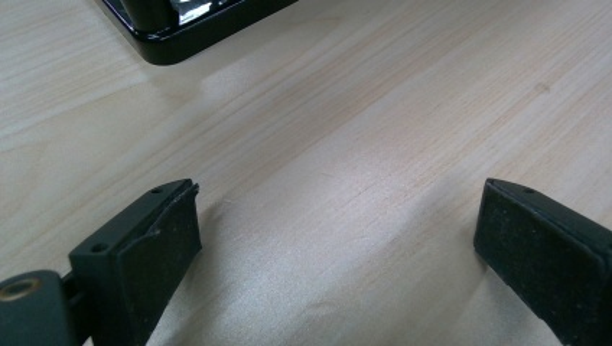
Query: Depth to the point at (426, 291), please. Roughly is fine. Reply in plain English.
Result: The camera depth at the point at (426, 291) is 9 centimeters.
Query: What depth would a depth sensor at the camera report for the point at (57, 163)? Roughly is fine. Reply in plain English.
Result: Along the camera's viewing axis, the point at (57, 163) is 11 centimeters out.
Query: Looking at this photo, what's the depth of the point at (521, 140)? Roughly is fine. Reply in plain English.
Result: The photo places the point at (521, 140) at a depth of 12 centimeters.
Query: Tell me the distance between the point at (417, 131) and the point at (221, 294). Roughly is fine. Reply in plain English.
Result: Measured in 3D, the distance from the point at (417, 131) to the point at (221, 294) is 9 centimeters.
Query: Please estimate how far the point at (198, 229) lies from the point at (57, 163). Roughly is fine. Reply in plain English.
Result: Taking depth into account, the point at (198, 229) and the point at (57, 163) are 6 centimeters apart.
Query: Quick one: the point at (417, 131) or the point at (241, 291), which is farther out from the camera? Reply in plain English.
Result: Depth comparison of the point at (241, 291) and the point at (417, 131): the farther is the point at (417, 131).
Query: Estimate the camera's range to the point at (221, 294). Roughly is fine. Reply in plain English.
Result: The distance from the camera to the point at (221, 294) is 9 centimeters.
